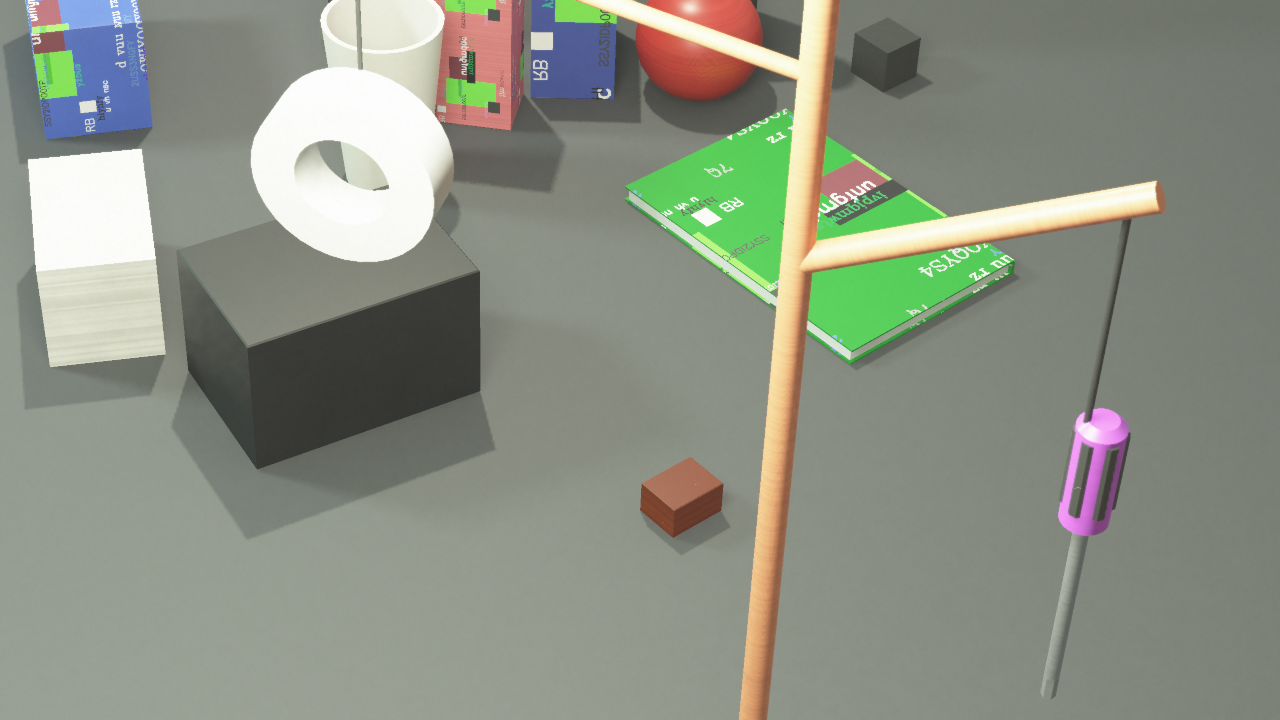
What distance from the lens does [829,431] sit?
4.298ft

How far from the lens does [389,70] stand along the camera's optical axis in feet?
4.53

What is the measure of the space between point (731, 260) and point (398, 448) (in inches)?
8.82

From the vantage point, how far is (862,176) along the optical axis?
146.1cm

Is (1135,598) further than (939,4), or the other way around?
(939,4)

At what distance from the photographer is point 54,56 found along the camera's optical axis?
1.44 metres

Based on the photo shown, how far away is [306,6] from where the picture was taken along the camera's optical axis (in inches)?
62.63

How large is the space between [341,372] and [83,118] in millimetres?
305

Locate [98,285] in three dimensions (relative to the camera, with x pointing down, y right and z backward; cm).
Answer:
(-3.7, -27.1, -129.9)

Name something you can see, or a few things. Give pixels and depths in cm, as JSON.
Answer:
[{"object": "box", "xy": [89, 66], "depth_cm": 145.1}]

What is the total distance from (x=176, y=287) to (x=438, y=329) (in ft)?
0.58

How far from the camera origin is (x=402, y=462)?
1281 mm

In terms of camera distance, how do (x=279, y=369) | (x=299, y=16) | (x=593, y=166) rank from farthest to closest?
(x=299, y=16) → (x=593, y=166) → (x=279, y=369)

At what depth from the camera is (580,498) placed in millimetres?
1266

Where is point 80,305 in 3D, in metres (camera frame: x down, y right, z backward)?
(-0.027, -0.281, -1.305)

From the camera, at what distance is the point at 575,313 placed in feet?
4.51

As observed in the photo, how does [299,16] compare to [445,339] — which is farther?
[299,16]

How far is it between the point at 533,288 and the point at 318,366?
0.567 feet
